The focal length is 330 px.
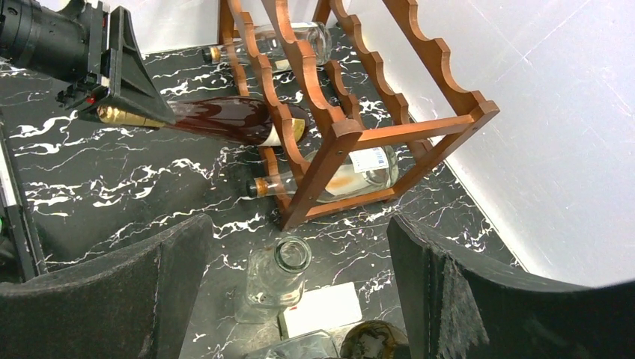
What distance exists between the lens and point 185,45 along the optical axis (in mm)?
650

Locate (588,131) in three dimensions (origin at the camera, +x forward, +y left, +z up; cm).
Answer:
(50.7, -42.6, 8.2)

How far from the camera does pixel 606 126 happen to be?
48.6 cm

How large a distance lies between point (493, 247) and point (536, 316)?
2.192ft

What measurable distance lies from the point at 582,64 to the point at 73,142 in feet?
2.582

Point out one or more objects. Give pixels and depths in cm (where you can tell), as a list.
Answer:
- clear glass bottle (277, 280)
- white label (352, 172)
- white box (326, 310): 45.2 cm
- dark red wine bottle (225, 120): 42.1 cm

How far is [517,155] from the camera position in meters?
0.605

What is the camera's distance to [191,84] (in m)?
0.608

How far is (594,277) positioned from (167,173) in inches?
29.43

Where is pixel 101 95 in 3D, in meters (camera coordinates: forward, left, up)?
(0.304, 0.205, 0.083)

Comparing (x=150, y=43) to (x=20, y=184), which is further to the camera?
(x=150, y=43)

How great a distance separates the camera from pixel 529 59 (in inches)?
21.31

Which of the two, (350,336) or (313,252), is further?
(313,252)

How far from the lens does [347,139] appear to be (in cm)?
30.4

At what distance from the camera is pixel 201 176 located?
20.83 inches

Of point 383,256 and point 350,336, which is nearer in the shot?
point 350,336

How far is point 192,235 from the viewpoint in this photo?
0.405 ft

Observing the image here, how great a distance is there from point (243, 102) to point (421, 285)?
38.6 centimetres
